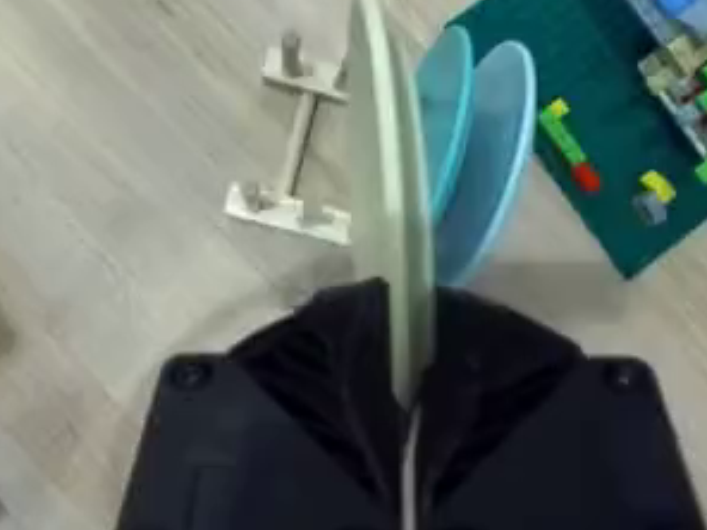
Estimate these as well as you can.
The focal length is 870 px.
Find the depth of the green block stand @ x=691, y=56. Answer in cm.
Roughly 37.7cm.
Tell me the distance between the camera and the pale wooden dish rack @ x=299, y=144. Answer in cm.
Roughly 42.4cm.
Next, the distance between the green block stand @ x=691, y=56 and the surface at x=493, y=75. Answer in cm.
Roughly 9.0cm.
Given 30cm, is the surface at x=199, y=268 nearer the camera than that? Answer yes or no.
No.
How far off is the surface at x=555, y=165 from whoever took this picture, in cm?
Roughly 43.9cm.
